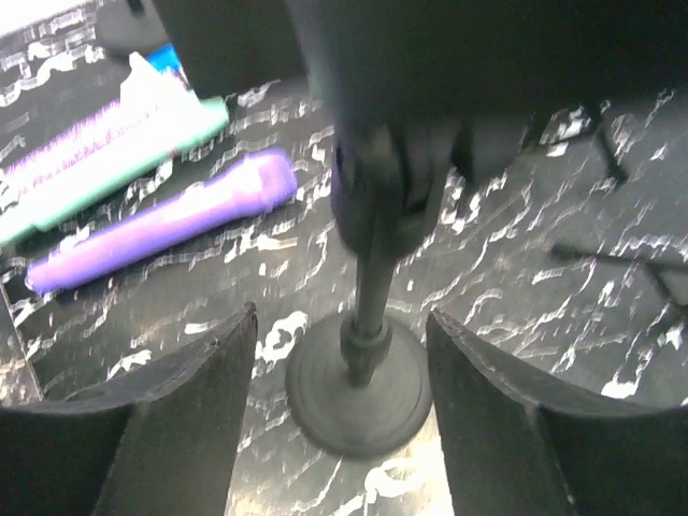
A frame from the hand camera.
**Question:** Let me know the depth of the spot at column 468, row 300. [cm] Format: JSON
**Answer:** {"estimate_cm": 34.5}

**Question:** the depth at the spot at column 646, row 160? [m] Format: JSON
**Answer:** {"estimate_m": 0.399}

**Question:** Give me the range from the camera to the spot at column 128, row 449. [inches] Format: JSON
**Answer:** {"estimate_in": 2.5}

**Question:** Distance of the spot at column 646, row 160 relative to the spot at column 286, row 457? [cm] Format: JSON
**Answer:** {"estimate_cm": 41.9}

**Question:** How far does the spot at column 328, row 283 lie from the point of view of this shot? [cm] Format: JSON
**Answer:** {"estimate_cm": 35.7}

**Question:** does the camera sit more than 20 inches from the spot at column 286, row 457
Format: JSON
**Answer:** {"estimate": false}

